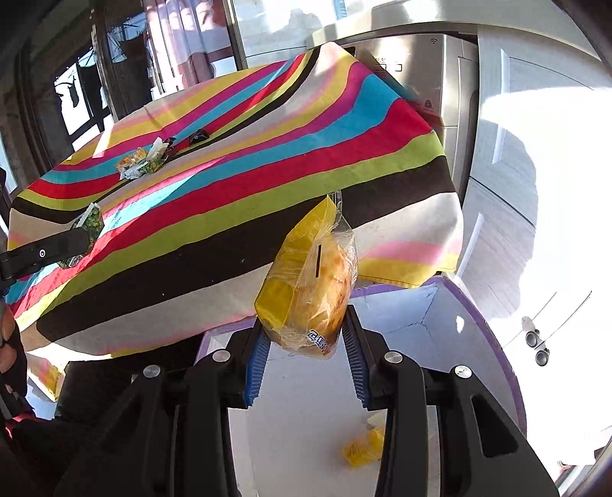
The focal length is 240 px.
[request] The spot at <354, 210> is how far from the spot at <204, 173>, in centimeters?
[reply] approx 22.1 cm
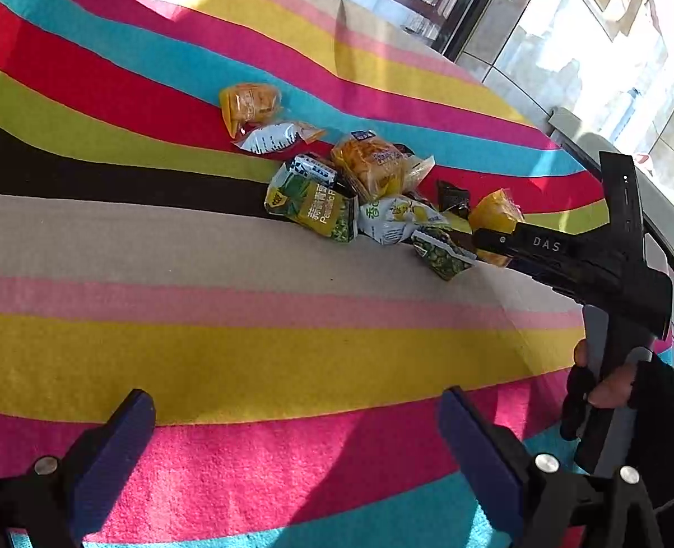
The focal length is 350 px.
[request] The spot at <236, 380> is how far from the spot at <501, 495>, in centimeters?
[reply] approx 10.6 cm
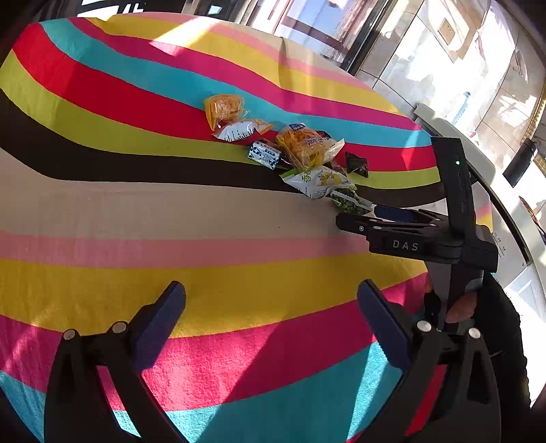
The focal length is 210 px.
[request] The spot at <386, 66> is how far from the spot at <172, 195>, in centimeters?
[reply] approx 66.6 cm
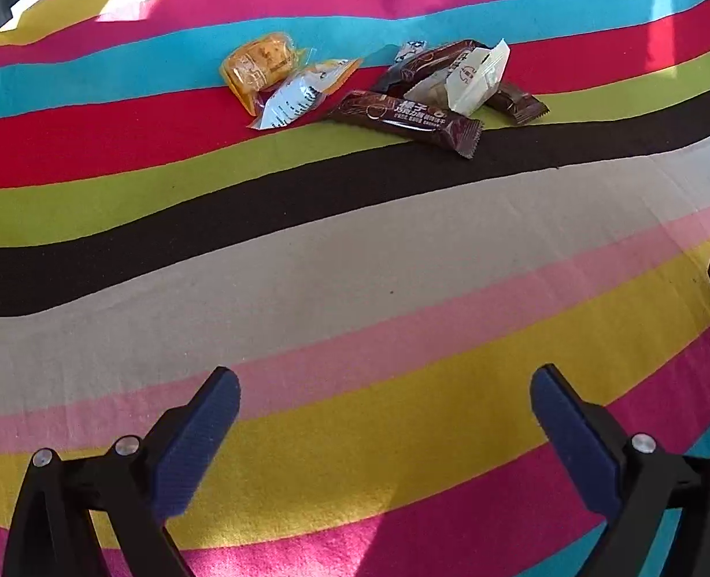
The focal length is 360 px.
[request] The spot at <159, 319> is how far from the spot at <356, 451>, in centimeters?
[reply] approx 10.5 cm
